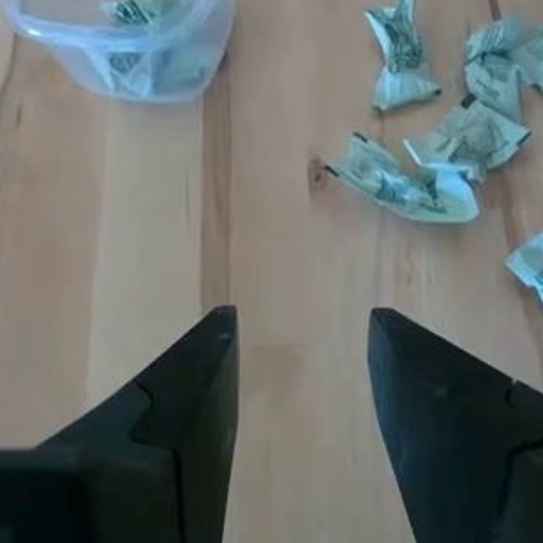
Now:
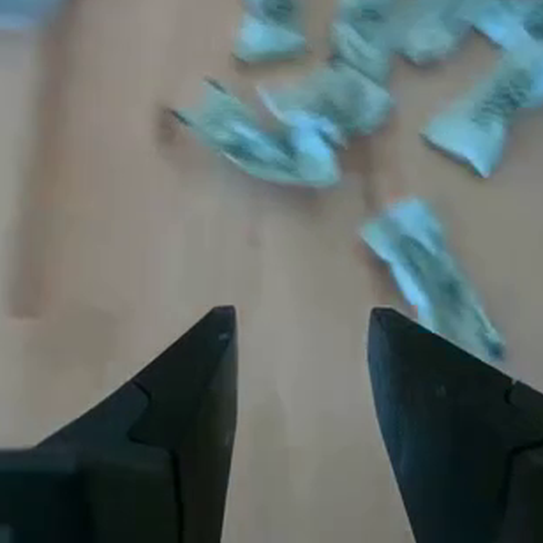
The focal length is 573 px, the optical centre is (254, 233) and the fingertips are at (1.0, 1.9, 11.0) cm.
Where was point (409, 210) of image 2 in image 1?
out of view
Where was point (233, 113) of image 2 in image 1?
[376, 161]
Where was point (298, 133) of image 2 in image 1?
[439, 174]
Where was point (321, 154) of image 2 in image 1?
[462, 191]
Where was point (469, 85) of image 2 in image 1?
out of view
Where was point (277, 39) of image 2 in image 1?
[413, 88]
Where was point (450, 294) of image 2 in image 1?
out of view
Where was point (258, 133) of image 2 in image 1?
[400, 176]
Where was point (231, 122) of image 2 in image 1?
[375, 169]
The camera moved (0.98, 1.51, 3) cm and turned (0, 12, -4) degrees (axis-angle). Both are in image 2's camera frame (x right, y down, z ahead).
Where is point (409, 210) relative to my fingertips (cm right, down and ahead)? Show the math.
Match in image 1: out of view, so can't triangulate
Depth by eye ~ 18.4 cm
Right of the camera = (x - centre x) * depth / focal length = (409 - 254) * 18.4 / 573 = 5.0 cm
Down from the camera = (y - centre y) * depth / focal length = (210 - 233) * 18.4 / 573 = -0.7 cm
From the fingertips = (right, down, depth) - fingertips = (5.0, -0.7, 18.4) - (1.0, 1.9, 11.0) = (4.0, -2.6, 7.4) cm
Would closing now pinch that exact spot? no
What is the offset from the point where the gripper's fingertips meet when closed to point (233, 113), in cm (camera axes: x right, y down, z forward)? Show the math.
Match in image 1: (376, 161)
Lens distortion: small
Without the rotation = (376, 161) rotated by (0, -12, 4) degrees = (259, 167)
Shift in y = 167 - 113 = 54 px
Pixels from centre = 167 - 233 = -66 px
Depth = (focal length * move down - pixels from centre * move ahead) / shift = (573 * 1.51 - (-66) * 3) / 54 = (865.23 - (-198)) / 54 = 1063.23 / 54 = 19.7 cm
Right of the camera = (x - centre x) * depth / focal length = (233 - 254) * 19.7 / 573 = -0.7 cm
Down from the camera = (y - centre y) * depth / focal length = (113 - 233) * 19.7 / 573 = -4.1 cm
From the fingertips = (right, down, depth) - fingertips = (-0.7, -4.1, 19.7) - (1.0, 1.9, 11.0) = (-1.7, -6.0, 8.7) cm
Would closing now pinch that exact spot? no
